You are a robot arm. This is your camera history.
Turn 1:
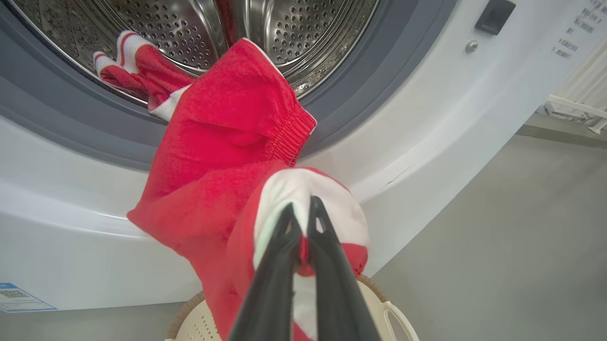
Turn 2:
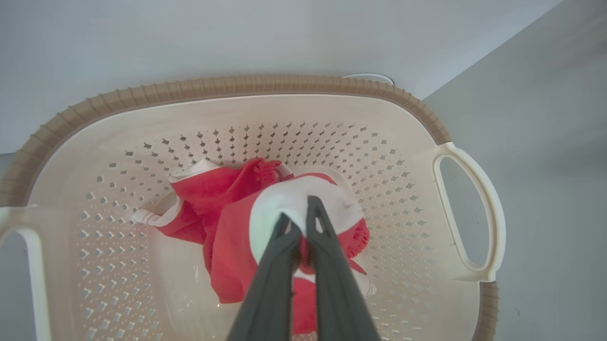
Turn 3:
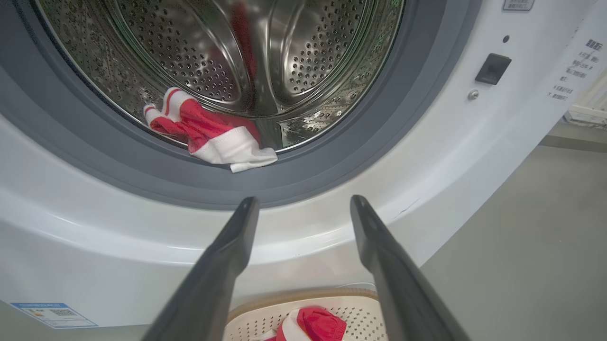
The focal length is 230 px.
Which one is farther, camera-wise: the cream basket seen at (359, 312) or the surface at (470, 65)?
the cream basket seen at (359, 312)
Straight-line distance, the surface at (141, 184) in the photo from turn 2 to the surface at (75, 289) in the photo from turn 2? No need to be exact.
9cm
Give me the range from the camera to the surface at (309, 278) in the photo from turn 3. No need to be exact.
35cm
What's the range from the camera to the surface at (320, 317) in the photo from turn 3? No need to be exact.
36cm
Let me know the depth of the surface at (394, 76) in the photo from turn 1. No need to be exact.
16cm
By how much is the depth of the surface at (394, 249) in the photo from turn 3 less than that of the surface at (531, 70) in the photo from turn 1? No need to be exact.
9cm
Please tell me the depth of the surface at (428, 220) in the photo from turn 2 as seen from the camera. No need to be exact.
20cm
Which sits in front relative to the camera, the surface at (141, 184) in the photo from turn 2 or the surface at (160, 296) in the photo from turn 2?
the surface at (141, 184) in the photo from turn 2
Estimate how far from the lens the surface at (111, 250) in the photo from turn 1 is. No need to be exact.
24cm
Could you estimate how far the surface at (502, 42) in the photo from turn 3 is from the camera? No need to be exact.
16cm
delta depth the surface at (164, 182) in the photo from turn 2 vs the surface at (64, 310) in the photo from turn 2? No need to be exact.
7cm
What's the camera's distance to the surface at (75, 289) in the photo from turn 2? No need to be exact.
16cm
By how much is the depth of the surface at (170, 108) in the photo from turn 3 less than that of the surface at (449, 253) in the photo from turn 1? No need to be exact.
33cm
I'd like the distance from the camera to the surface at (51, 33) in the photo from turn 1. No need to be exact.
17cm
